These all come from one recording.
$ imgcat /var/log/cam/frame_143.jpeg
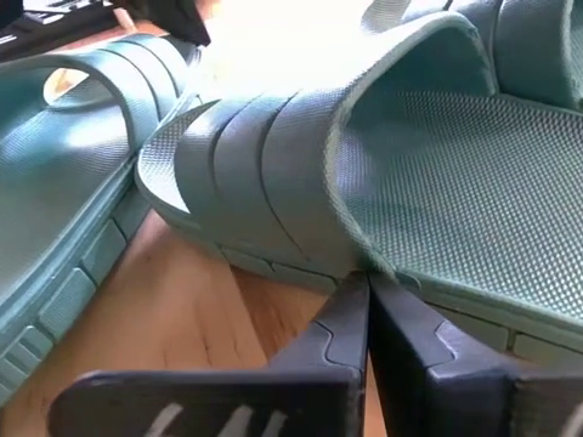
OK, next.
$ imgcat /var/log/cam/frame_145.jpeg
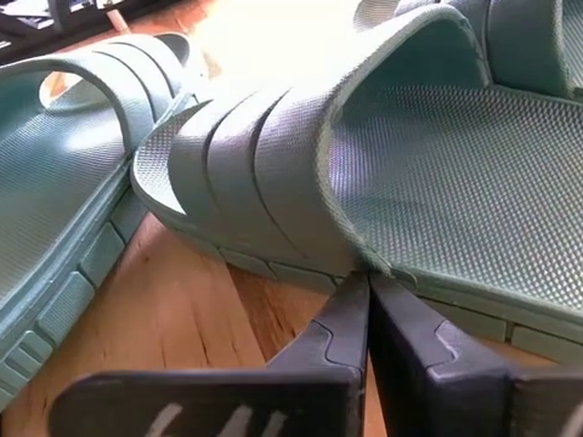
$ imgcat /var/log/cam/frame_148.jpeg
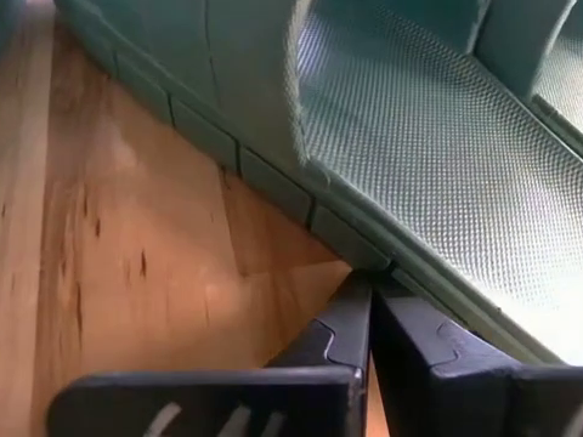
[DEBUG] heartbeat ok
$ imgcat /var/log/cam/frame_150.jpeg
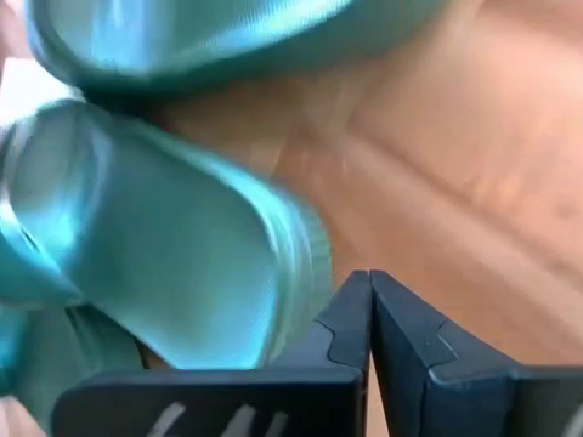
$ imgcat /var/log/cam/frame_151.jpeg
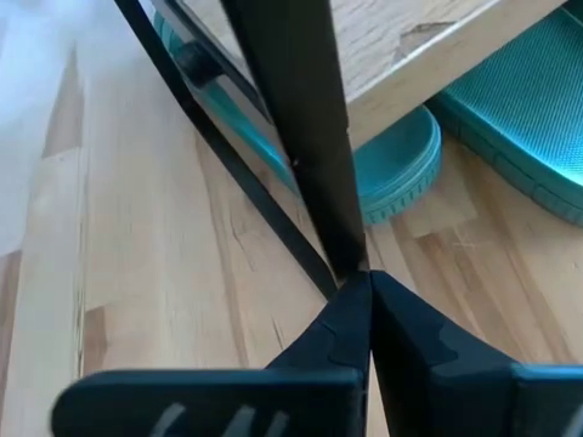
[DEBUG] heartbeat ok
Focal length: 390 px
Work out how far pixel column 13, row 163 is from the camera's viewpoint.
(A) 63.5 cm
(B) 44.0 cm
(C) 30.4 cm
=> (C)
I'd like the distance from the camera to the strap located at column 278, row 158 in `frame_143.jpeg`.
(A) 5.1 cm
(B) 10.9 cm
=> (B)
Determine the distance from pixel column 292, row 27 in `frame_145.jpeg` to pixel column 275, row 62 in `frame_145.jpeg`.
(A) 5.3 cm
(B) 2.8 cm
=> (A)
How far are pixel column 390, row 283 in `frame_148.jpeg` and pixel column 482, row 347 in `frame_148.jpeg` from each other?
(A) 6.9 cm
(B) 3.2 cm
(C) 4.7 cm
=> (B)
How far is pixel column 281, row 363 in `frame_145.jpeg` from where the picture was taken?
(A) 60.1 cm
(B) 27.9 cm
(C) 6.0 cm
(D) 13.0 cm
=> (C)
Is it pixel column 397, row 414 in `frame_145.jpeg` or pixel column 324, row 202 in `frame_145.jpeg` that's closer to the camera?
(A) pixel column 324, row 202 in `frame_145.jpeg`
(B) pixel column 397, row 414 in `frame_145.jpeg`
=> (B)
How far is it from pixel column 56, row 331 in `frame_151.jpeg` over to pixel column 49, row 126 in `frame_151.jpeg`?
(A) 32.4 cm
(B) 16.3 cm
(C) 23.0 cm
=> (B)
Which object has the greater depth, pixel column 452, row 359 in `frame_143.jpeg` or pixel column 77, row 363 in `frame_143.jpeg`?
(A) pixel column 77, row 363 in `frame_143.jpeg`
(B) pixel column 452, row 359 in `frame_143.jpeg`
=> (A)
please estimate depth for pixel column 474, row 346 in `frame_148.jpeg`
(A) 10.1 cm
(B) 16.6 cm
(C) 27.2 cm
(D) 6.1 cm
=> (D)
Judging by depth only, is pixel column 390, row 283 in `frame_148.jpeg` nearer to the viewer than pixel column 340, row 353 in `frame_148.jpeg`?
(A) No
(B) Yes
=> (A)
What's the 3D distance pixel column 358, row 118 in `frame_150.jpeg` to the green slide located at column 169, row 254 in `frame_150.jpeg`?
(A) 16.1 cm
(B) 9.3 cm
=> (B)
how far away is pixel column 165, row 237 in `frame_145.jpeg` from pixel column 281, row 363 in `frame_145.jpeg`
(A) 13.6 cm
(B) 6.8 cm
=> (A)
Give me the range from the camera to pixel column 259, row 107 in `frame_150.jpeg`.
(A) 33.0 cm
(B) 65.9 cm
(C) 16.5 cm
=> (C)
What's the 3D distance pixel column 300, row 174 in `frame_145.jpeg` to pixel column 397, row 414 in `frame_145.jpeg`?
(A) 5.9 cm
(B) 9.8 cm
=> (A)
